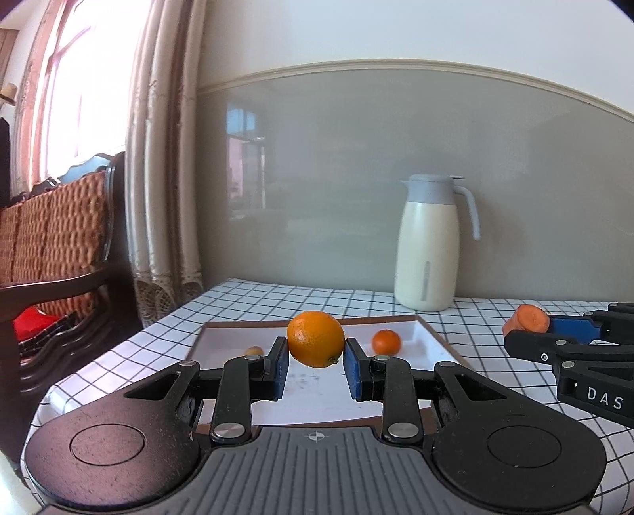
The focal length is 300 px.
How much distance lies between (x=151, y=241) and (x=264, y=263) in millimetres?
303

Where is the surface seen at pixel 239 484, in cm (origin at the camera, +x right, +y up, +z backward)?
(-1.4, -3.9, -4.4)

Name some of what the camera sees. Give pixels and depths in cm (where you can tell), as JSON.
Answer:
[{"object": "orange", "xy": [315, 344], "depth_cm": 14.2}, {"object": "small tangerine", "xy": [386, 342], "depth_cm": 40.1}, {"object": "brown-edged white tray", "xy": [429, 343], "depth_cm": 40.4}, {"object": "checked tablecloth", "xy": [487, 317], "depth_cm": 53.1}, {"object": "cream thermos jug", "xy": [429, 244], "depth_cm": 53.7}, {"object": "little yellowish fruit", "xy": [254, 351]}]

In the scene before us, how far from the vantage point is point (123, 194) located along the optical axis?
0.704m

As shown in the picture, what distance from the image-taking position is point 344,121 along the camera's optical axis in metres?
0.632

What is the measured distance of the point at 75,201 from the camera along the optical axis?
739 millimetres

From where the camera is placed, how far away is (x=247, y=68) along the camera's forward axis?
658 mm

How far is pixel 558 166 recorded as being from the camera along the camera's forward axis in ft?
1.686

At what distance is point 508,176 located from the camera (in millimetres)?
563

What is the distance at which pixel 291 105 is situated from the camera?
653 mm

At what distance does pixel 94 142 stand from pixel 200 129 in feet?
2.519

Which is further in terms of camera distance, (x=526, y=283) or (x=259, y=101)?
(x=259, y=101)

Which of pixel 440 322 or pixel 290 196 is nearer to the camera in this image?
pixel 440 322

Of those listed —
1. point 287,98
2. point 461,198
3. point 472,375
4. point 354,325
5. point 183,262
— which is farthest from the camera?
point 183,262

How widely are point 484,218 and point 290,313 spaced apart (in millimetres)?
488

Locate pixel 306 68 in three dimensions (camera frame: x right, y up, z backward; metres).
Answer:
(-0.025, 0.515, -0.617)

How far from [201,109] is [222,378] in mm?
857

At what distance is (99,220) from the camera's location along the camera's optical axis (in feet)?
2.287
